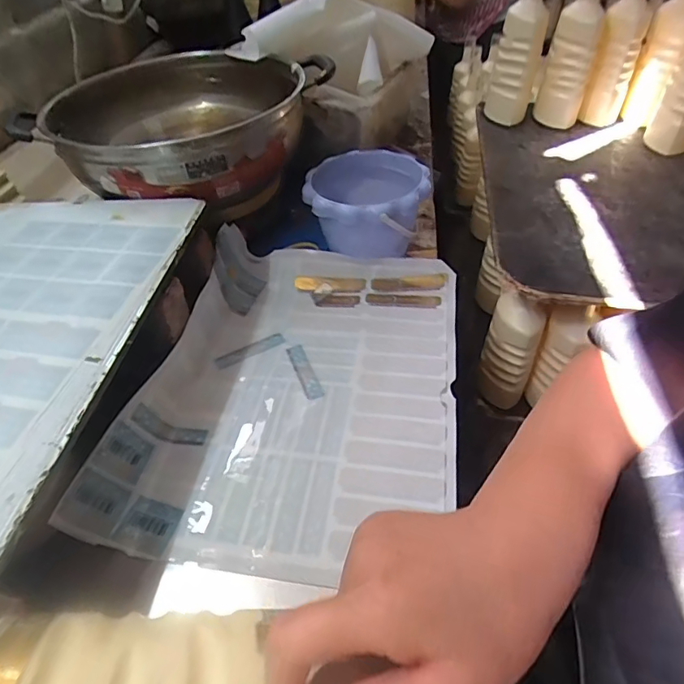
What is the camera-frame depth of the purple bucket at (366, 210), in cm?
65.7
